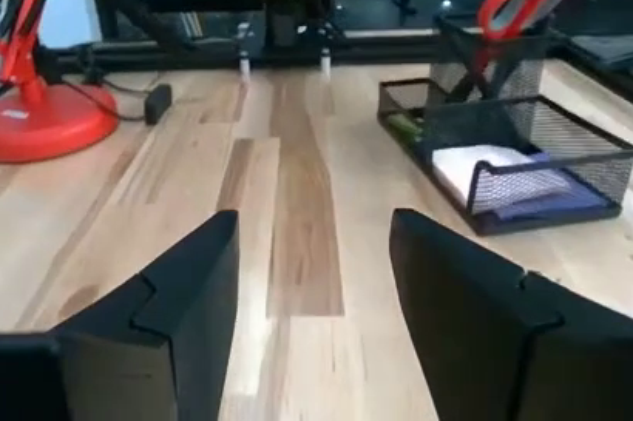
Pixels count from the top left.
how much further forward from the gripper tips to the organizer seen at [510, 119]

29.8 centimeters

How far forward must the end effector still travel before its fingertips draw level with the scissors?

27.6 centimeters

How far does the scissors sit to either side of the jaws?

right by 16.5 centimeters

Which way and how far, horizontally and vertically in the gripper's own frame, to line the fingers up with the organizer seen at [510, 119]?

right by 18.2 centimeters, down by 7.1 centimeters

